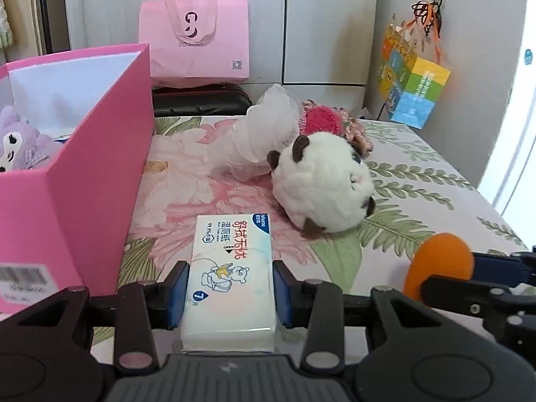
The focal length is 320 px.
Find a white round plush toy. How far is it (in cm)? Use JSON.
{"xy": [326, 191], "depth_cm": 20.9}
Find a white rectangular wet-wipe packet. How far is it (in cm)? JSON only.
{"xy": [229, 276], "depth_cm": 14.0}
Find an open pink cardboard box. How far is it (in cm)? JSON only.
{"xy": [9, 225], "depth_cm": 12.2}
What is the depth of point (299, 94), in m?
1.099
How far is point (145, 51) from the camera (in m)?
0.320
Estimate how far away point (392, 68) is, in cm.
77.0
